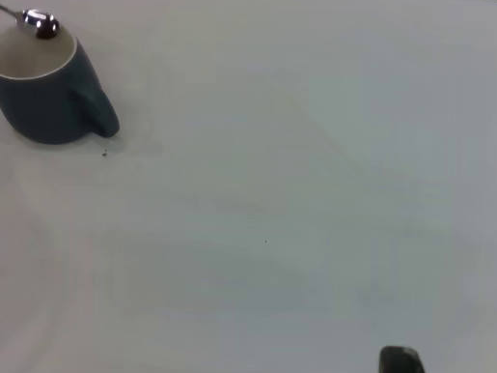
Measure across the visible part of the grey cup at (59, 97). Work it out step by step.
True size: about 10.1 cm
Opposite edges: (59, 33), (59, 142)
Size in the image = 142 - 33 = 109 px
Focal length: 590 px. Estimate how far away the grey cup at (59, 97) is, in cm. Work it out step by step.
Depth = focal length * true size / size in the image = 590 * 10.1 / 109 = 54.7 cm
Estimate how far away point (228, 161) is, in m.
0.584
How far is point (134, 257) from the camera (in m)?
0.523
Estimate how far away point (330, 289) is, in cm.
51.6
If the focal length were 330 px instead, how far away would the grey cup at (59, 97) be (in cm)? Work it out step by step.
Depth = focal length * true size / size in the image = 330 * 10.1 / 109 = 30.6 cm
